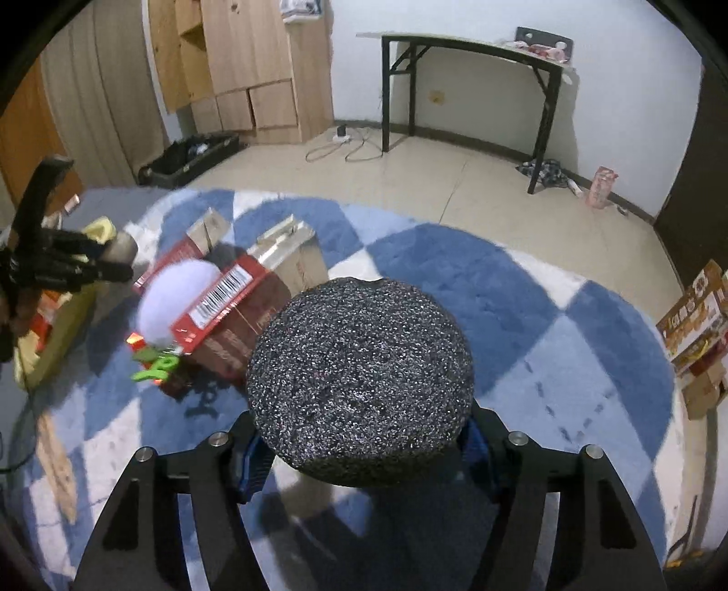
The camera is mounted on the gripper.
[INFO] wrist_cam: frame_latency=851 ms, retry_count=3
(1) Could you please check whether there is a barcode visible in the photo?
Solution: Yes, there is.
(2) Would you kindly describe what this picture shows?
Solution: A gripper holds a dark, speckled round object above a blue-and-white checked surface, with red boxes, a pale purple rounded object and a green item nearby, and a room with a table and wooden cabinets behind.
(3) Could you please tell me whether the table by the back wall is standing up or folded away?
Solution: Standing up
(4) How much farther than the red box at (228, 314) is the spot at (493, 87) from the camera? Tell me briefly.
Solution: Depth difference is 924 mm.
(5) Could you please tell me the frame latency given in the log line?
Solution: 851 ms
